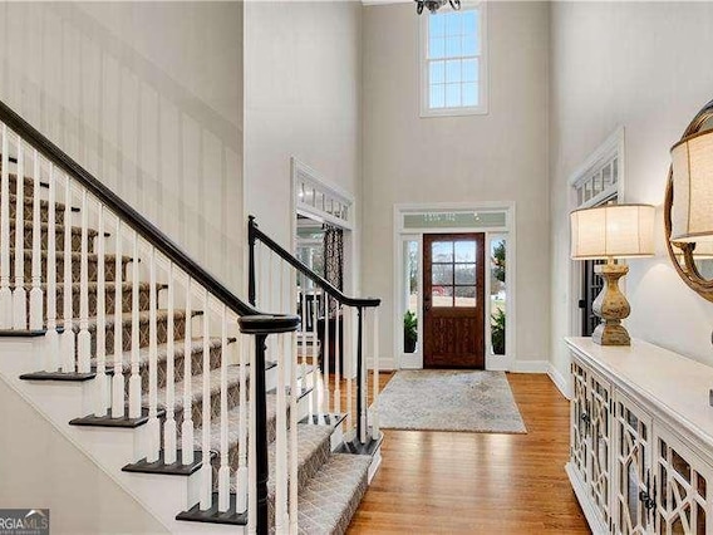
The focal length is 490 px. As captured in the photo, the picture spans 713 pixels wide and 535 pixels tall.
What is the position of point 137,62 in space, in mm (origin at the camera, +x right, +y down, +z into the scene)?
(-1615, -1516, 3642)

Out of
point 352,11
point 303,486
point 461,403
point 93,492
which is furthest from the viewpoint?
point 352,11

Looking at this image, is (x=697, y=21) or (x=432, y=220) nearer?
(x=697, y=21)

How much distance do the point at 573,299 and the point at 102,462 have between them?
4.59 m

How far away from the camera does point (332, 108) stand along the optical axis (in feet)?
18.2

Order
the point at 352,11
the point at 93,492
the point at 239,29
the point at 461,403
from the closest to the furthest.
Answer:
the point at 93,492, the point at 239,29, the point at 461,403, the point at 352,11

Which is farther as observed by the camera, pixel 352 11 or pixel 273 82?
pixel 352 11

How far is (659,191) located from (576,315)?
2668 mm

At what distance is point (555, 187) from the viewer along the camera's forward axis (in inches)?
239

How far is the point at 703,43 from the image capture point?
2181 millimetres

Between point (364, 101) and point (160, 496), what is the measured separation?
6.20m

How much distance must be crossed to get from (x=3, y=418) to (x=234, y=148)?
6.68ft

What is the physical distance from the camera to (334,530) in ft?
7.60

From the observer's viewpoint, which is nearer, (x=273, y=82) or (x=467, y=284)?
(x=273, y=82)

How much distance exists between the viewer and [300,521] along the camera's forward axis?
2.35 meters

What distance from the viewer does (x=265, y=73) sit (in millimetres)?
3763

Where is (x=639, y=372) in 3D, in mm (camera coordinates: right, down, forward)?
(1130, 418, 1897)

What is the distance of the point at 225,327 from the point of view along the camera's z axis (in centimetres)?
195

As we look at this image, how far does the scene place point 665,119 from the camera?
2.59 meters

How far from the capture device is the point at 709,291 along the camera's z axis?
1968mm

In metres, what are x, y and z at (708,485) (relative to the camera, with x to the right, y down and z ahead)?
(0.90, 0.55, 1.20)

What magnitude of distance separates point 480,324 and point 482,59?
3.77 metres

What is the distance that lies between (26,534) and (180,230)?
199 centimetres
